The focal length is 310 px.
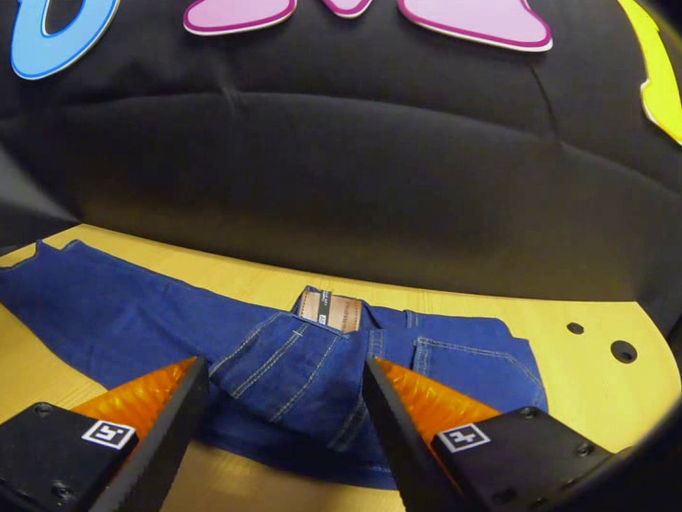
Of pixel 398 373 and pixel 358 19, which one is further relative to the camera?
pixel 358 19

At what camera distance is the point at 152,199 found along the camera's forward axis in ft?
1.170

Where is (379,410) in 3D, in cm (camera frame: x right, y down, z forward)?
(2.0, 7.6, 11.8)

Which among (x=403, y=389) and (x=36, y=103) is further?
(x=36, y=103)

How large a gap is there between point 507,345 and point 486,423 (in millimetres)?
216

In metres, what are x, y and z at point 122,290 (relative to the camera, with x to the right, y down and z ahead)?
(-0.256, 0.054, 0.297)

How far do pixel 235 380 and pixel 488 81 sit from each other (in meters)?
0.342

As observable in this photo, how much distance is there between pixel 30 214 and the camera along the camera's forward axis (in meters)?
0.385

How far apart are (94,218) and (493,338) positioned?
2.055ft

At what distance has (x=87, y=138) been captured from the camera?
29.3cm

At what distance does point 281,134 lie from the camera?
0.277 m

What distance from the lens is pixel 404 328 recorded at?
0.270 metres

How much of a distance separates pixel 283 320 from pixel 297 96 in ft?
0.746

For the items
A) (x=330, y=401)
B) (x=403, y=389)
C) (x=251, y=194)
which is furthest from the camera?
(x=251, y=194)

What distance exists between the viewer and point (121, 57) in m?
0.211

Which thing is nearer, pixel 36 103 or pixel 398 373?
pixel 398 373

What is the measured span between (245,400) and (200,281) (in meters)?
0.227

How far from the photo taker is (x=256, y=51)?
0.718ft

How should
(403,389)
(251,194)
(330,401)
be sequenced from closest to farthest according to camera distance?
(403,389), (330,401), (251,194)

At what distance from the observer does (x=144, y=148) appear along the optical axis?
0.300 m

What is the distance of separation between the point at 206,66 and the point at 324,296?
0.957 ft

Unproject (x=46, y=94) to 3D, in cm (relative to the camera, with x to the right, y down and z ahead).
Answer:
(-42.9, -27.2, 23.0)

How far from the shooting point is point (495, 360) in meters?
0.232
